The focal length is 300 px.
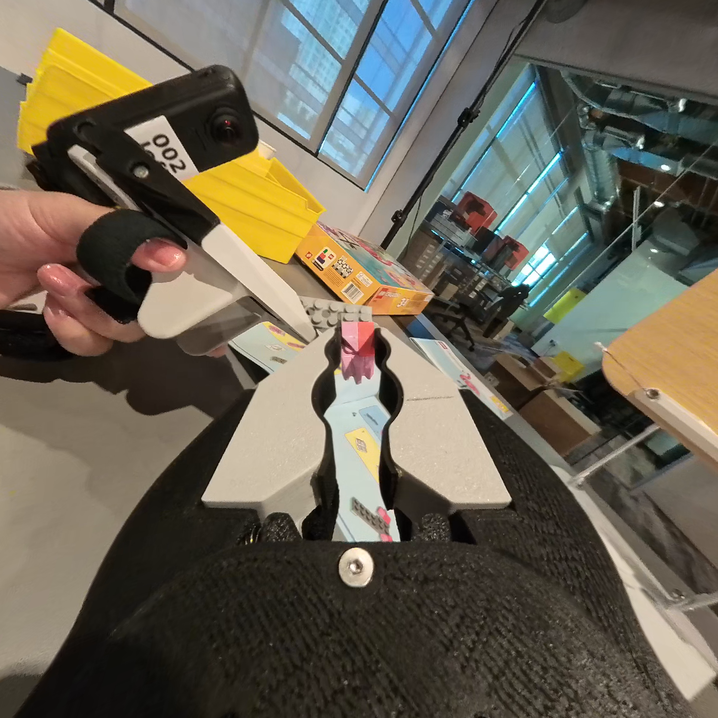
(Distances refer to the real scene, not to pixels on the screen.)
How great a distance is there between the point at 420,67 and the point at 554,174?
3.300m

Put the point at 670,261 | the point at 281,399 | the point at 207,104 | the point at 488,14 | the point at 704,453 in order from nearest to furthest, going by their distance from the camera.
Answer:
1. the point at 281,399
2. the point at 207,104
3. the point at 704,453
4. the point at 488,14
5. the point at 670,261

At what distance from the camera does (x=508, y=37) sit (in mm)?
2589

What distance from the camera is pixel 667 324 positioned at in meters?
0.354

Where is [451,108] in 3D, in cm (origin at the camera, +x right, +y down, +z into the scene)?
(90.1, -245.1, 294.4)

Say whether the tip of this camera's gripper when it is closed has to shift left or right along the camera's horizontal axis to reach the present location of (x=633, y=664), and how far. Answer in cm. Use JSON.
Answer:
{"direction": "right", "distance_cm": 3.9}

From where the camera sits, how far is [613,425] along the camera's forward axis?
4.317m

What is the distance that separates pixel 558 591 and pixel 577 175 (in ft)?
22.301

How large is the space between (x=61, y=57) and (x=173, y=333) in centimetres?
47.4

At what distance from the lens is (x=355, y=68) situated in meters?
2.572

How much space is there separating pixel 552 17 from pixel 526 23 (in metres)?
2.876

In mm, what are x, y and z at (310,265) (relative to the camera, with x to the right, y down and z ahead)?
(-79, -154, 497)

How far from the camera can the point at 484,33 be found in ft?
9.010

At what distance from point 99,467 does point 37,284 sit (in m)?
0.099

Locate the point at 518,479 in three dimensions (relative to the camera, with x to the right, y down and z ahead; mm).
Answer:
(36, 27, 68)

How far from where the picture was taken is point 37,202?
0.132 metres

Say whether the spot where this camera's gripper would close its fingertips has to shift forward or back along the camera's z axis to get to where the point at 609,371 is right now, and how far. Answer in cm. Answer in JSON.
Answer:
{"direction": "forward", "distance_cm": 21.4}

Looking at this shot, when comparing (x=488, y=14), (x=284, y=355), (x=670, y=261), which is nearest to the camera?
(x=284, y=355)

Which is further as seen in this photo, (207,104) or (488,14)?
(488,14)

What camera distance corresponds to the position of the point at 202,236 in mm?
130

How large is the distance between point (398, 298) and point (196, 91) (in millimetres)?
405

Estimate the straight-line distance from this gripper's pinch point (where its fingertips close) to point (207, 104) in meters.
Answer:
0.162

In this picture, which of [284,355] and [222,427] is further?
[284,355]

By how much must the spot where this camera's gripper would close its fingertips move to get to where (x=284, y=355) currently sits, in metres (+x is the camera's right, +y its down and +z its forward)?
(-0.066, 0.010, 0.116)

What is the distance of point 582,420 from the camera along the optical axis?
2.509 meters

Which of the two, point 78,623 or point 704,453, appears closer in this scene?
point 78,623

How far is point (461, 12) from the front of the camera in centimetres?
268.1
